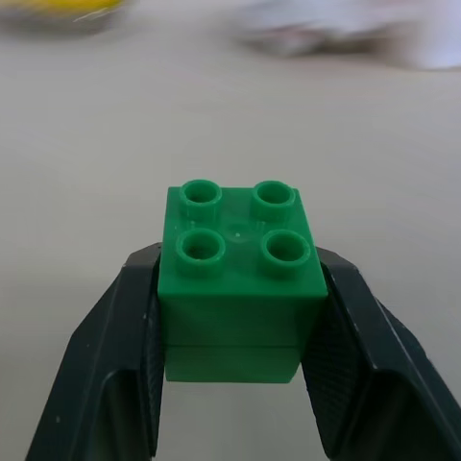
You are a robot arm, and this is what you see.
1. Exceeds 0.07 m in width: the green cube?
Nope
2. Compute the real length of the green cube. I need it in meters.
~0.05 m
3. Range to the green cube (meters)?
~0.07 m
